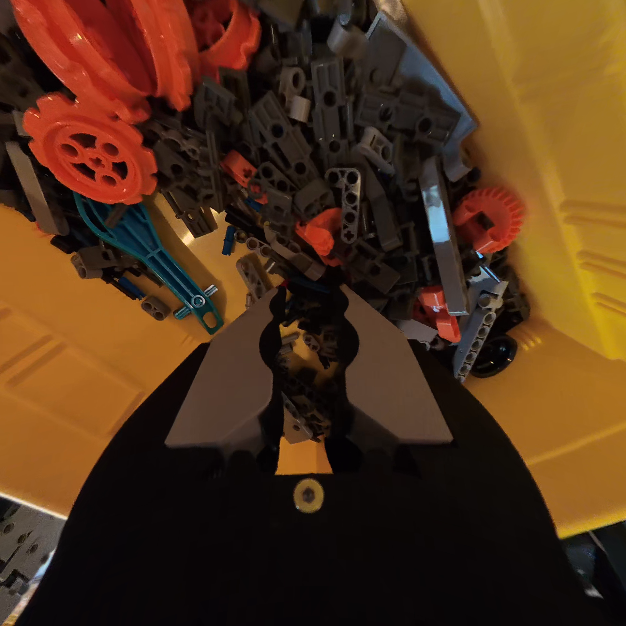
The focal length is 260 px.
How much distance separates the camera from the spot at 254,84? The z-distance from the camera to the spot at 254,84 is 4.0 inches.
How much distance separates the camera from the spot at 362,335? The z-distance from the camera to the spot at 362,335 is 3.9 inches.
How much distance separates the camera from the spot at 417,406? The z-distance from the camera to the spot at 417,406 is 2.8 inches.
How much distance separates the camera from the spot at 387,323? The z-distance from the camera to the spot at 387,323 is 4.1 inches.
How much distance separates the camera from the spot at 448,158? The z-distance from the camera to the spot at 448,158 is 4.2 inches.
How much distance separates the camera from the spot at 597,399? The z-distance from the camera to the spot at 597,399 is 4.9 inches.
